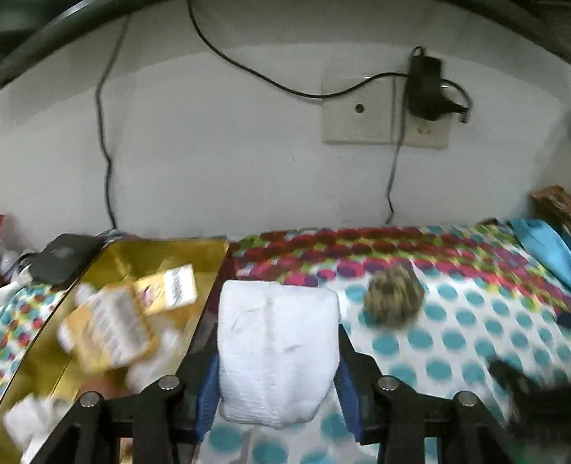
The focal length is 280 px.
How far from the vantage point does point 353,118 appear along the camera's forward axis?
0.973 ft

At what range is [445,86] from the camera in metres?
0.266

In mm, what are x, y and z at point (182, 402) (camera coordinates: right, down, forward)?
(-30, 49, 65)

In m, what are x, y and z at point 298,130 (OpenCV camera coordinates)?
(0.015, -0.119, 0.309)

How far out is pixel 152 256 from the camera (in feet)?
0.922

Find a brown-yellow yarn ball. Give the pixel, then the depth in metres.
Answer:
(394, 297), 0.204 metres

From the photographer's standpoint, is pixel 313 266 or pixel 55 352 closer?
pixel 55 352

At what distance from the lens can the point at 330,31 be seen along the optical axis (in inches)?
9.59

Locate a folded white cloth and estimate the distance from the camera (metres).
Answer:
(277, 350), 0.092 metres

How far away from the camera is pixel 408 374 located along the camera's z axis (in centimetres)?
18.4

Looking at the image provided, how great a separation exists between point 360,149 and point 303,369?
0.289m

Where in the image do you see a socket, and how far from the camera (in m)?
[385, 112], 0.289 m

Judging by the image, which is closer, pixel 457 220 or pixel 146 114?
pixel 146 114

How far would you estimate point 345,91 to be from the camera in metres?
0.274

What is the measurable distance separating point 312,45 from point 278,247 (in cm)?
24.7

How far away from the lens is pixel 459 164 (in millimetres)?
325

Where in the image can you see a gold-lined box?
[36, 363]

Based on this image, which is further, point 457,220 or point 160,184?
point 457,220

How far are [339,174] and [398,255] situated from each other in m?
0.123

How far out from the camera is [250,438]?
15.0 cm

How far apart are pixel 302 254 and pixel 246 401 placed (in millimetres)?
245
